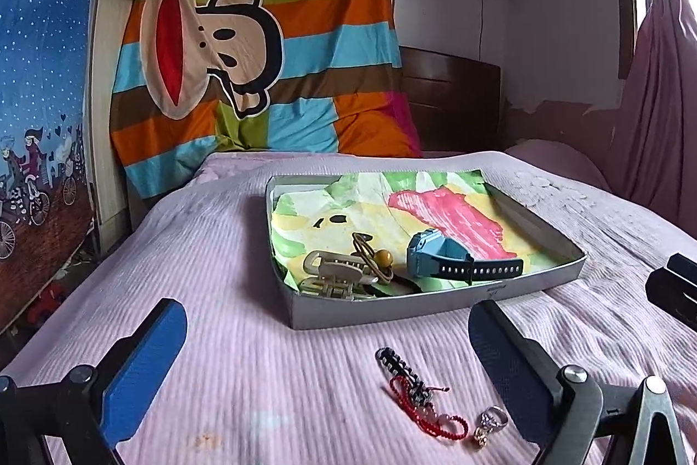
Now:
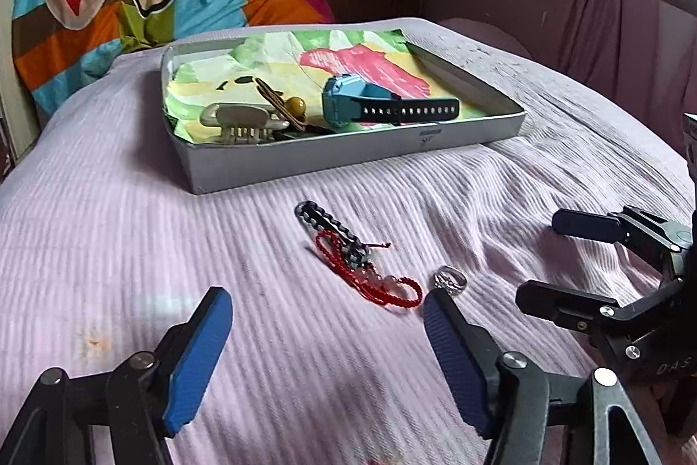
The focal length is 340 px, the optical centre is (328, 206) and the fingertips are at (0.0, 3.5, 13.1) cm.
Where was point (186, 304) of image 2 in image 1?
[283, 421]
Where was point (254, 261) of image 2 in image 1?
[340, 394]
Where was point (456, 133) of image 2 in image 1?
[519, 286]
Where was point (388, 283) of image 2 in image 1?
[442, 419]
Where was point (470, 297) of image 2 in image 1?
[508, 433]
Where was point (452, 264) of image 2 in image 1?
[498, 405]
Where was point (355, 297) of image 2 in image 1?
[414, 429]
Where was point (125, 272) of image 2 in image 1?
[236, 390]
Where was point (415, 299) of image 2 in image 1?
[462, 434]
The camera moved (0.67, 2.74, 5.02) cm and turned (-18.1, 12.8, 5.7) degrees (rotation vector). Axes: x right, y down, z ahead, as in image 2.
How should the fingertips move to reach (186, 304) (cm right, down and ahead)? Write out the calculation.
In image 1: (283, 421)
Lens distortion: too large to triangulate
Estimated depth ~ 13.3 cm
Right of the camera ~ -6.1 cm
Down from the camera ~ 4.2 cm
Offset = (right, down, depth) - fingertips = (-6.1, 4.2, 13.3) - (0.0, 3.5, 13.1) = (-6.1, 0.7, 0.2) cm
If I closed now, would that point be between the fingertips? no
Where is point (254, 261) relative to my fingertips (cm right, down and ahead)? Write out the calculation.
In image 1: (340, 394)
Lens distortion: too large to triangulate
Estimated depth ~ 16.5 cm
Right of the camera = (x - centre x) * depth / focal length = (254 - 328) * 16.5 / 340 = -3.6 cm
Down from the camera = (y - centre y) * depth / focal length = (261 - 206) * 16.5 / 340 = 2.7 cm
Offset = (right, down, depth) - fingertips = (-3.6, 2.7, 16.5) - (0.0, 3.5, 13.1) = (-3.6, -0.8, 3.4) cm
If I closed now, would that point be between the fingertips? no
